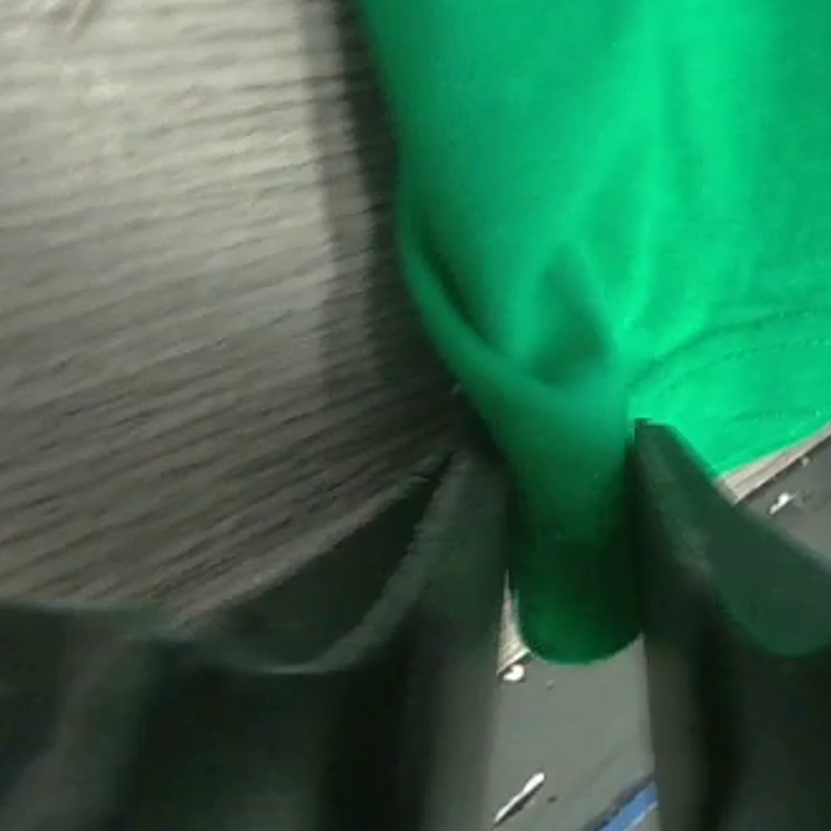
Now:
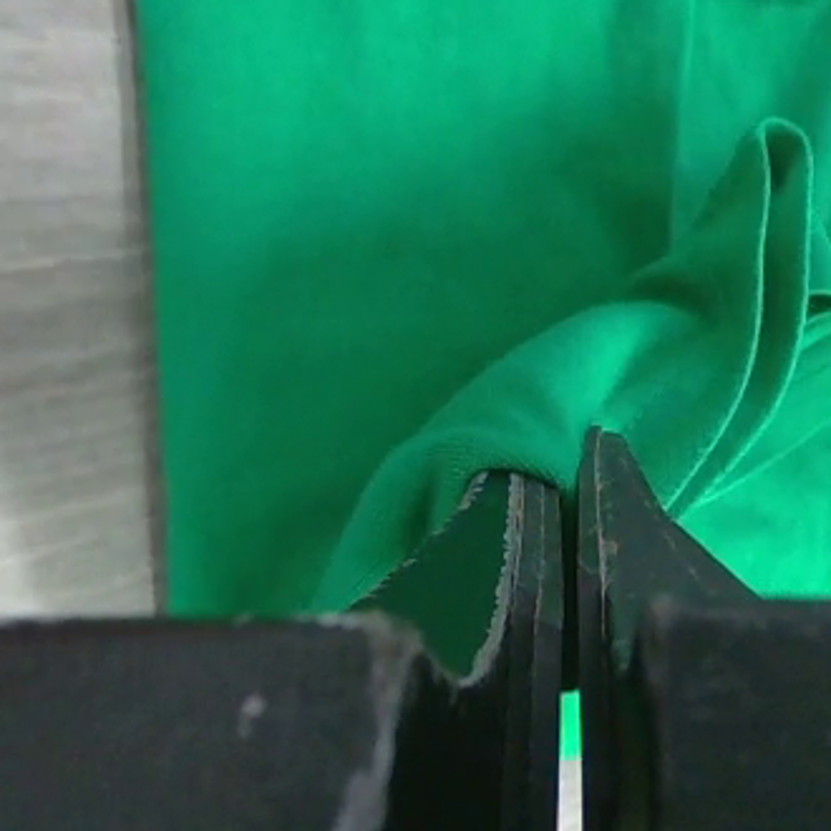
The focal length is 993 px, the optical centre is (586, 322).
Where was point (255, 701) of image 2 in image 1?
on the gripper
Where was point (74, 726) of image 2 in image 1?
on the gripper
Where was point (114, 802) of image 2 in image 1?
on the gripper
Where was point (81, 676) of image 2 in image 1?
on the gripper
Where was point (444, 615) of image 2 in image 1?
on the gripper
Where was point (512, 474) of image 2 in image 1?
on the gripper
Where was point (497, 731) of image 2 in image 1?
on the gripper
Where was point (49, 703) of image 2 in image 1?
on the gripper
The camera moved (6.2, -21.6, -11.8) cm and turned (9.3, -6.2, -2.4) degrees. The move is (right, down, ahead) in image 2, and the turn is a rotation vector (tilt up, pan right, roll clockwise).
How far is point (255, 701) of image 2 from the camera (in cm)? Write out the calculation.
In image 1: it moves with the camera, so can't triangulate
Depth by eye ≈ 3.2 cm
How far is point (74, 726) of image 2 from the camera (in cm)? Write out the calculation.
In image 1: it moves with the camera, so can't triangulate
Depth by eye ≈ 3.1 cm
